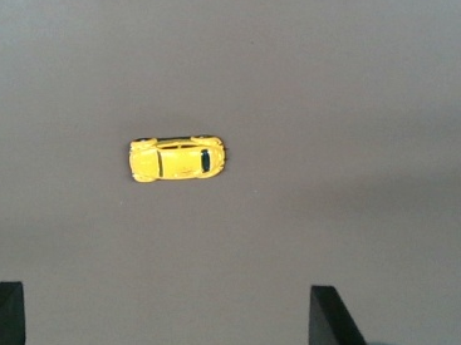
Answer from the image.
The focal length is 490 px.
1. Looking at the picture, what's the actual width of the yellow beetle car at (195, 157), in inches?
Looks like 1.8 in.
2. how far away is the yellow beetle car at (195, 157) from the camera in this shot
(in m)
0.521 m from the camera.
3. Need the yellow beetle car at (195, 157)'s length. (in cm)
It measures roughly 10.3 cm.
